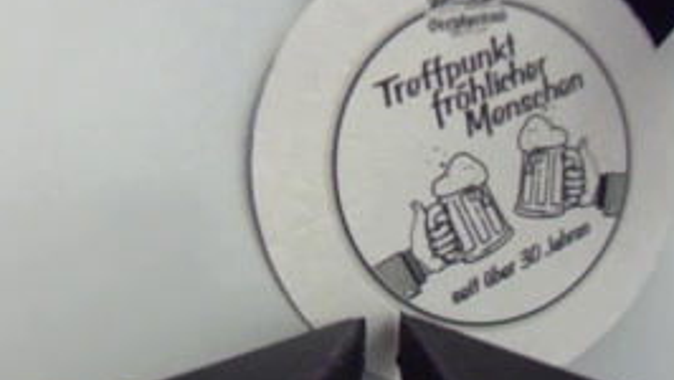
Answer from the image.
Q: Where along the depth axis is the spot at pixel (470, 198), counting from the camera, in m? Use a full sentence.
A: In camera coordinates, the spot at pixel (470, 198) has a depth of 0.128 m.
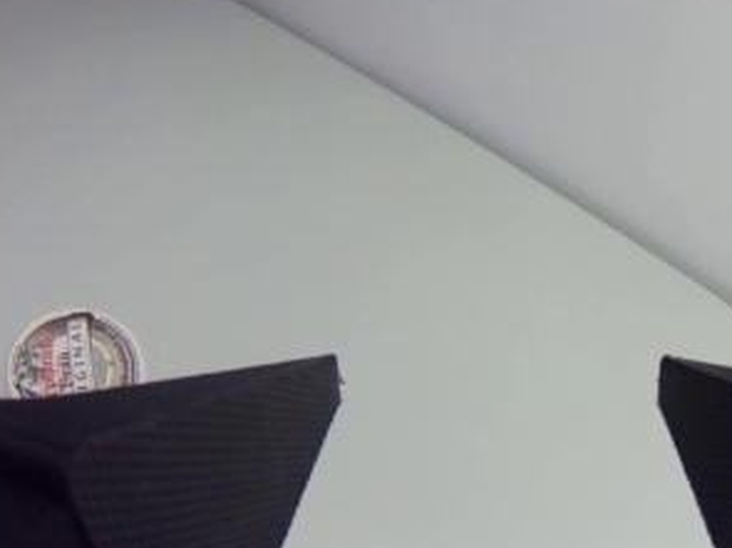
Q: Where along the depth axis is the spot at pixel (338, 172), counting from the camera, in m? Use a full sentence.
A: In camera coordinates, the spot at pixel (338, 172) has a depth of 0.574 m.
